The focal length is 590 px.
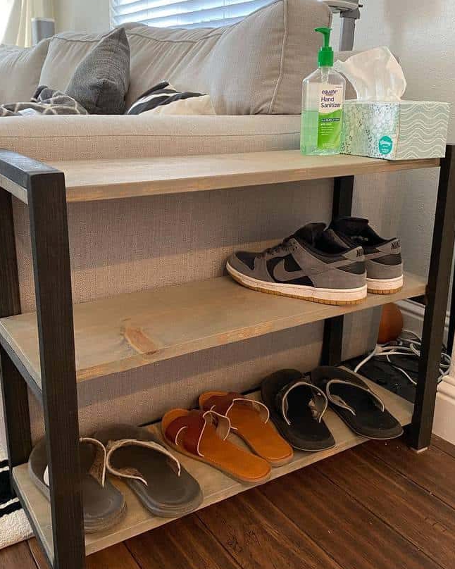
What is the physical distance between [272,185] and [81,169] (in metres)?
0.48

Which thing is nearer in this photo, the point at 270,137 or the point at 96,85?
the point at 270,137

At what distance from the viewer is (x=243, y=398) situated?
1.19m

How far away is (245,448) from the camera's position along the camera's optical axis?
1108 millimetres

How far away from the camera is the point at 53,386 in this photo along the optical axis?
2.44 ft

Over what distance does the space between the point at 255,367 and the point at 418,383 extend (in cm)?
34

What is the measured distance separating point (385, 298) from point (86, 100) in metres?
1.13

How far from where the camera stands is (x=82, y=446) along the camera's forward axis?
1032mm

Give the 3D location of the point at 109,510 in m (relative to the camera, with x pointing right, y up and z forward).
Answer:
(-0.18, -0.34, 0.89)

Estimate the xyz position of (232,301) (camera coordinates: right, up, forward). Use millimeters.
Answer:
(9, -30, 1034)

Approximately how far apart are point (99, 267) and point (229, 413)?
0.40 meters

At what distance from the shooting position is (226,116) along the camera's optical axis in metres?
1.17

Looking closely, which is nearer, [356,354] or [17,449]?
[17,449]

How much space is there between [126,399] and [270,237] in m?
0.44

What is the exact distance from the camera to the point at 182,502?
929 mm

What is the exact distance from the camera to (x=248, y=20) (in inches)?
53.1

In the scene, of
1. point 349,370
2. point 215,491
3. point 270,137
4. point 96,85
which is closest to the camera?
point 215,491

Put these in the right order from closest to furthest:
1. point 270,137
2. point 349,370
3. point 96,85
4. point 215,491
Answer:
point 215,491 < point 270,137 < point 349,370 < point 96,85

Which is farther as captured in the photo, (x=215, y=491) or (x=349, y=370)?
(x=349, y=370)

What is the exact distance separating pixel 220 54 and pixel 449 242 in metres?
0.72

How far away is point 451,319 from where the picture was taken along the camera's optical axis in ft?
4.60

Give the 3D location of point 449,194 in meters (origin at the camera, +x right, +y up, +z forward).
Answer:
(0.41, 0.17, 1.10)

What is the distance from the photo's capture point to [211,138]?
42.9 inches
